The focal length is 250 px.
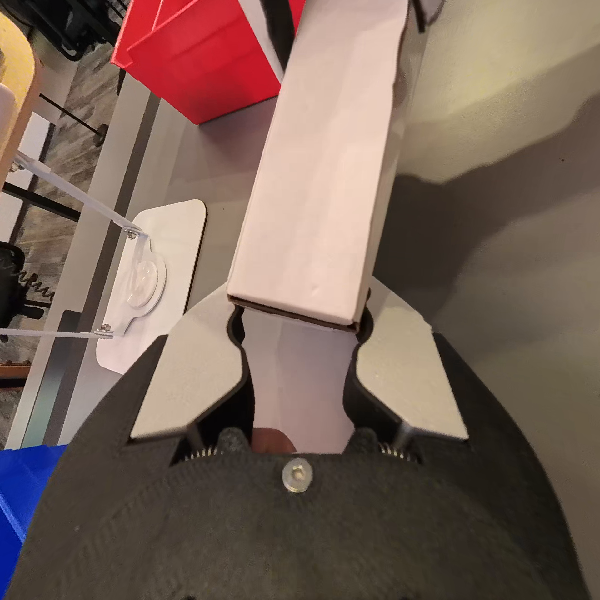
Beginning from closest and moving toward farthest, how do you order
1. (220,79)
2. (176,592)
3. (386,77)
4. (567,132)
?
(176,592) < (386,77) < (567,132) < (220,79)

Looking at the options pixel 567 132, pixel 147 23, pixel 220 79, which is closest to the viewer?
pixel 567 132

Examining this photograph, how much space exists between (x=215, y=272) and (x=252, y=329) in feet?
0.279

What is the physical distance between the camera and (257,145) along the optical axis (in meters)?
0.286

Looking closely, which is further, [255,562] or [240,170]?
[240,170]

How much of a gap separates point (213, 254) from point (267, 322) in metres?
0.113

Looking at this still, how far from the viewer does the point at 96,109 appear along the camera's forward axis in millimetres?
2849

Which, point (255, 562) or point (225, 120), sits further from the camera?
point (225, 120)

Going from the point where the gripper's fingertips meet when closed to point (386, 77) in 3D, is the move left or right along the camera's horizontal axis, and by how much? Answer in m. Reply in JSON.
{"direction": "right", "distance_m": 0.031}

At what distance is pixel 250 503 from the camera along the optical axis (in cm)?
4.5

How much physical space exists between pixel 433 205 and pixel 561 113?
0.276 feet

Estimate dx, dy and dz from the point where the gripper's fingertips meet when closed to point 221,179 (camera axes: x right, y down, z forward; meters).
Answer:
(-0.096, -0.135, 0.162)

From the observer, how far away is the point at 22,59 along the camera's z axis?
0.193 m

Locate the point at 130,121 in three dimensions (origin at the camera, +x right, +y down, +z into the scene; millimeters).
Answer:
(-323, -341, 479)

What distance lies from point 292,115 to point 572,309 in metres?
0.170

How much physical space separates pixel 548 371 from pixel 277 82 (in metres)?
0.341

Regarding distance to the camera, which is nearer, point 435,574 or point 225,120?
point 435,574

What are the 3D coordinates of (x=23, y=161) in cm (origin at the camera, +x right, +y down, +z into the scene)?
(-22.7, -11.4, 20.7)

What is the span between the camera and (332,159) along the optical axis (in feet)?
0.303

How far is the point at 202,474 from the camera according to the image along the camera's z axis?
49 millimetres

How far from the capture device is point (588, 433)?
0.122 meters

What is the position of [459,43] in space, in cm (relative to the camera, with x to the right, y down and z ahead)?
(12.4, -19.9, 19.6)

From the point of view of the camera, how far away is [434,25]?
0.688ft

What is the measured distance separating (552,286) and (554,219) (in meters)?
0.040

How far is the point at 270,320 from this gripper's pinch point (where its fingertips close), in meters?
0.091

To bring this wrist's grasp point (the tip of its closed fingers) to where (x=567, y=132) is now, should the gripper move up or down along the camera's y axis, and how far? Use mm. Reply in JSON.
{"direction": "up", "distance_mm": 90}

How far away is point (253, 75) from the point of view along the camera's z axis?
26.4 centimetres
